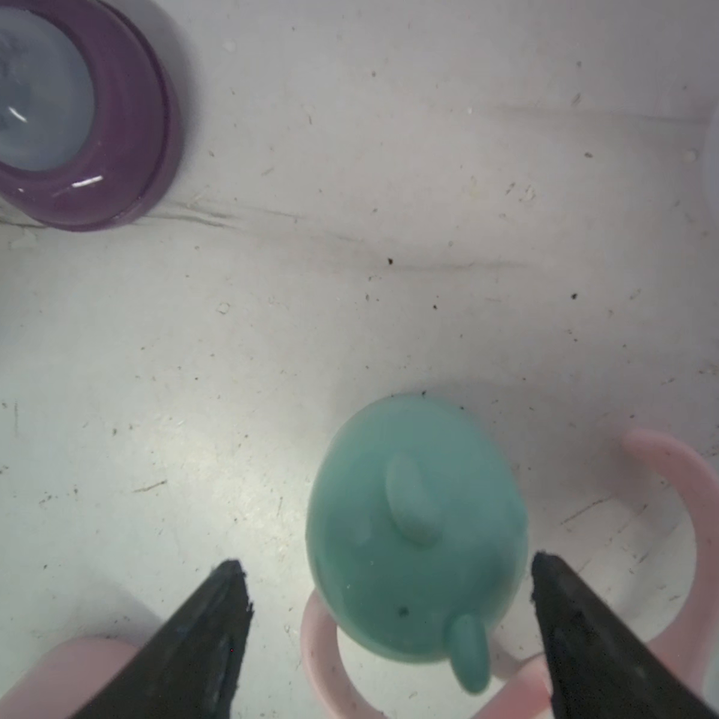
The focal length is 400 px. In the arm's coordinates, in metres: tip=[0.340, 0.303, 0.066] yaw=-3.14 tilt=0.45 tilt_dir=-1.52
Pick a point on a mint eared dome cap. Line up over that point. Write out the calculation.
Mint eared dome cap: at (416, 529)
Going straight down, the gripper lands at: (389, 581)
Offset right in the picture ≈ 0.006 m
Offset up in the picture ≈ 0.013 m
Picture right, in the arm's axes = (cos(yaw), sin(yaw)) = (cos(-3.14), sin(-3.14)) = (-1.000, -0.002)
Picture up, in the arm's axes = (-sin(yaw), cos(yaw)) = (0.002, -1.000)
Move = offset right * picture right + offset up * picture up = 0.006 * (-1.000, -0.002) + 0.013 * (0.002, -1.000) = (-0.006, -0.013) m
Target = tip + move = (0.340, 0.303) + (-0.006, -0.013) = (0.334, 0.290) m
Length of the move = sqrt((-0.006)^2 + (-0.013)^2) = 0.014 m
Lined up before the move (within 0.02 m)? 0.014 < 0.02, so yes
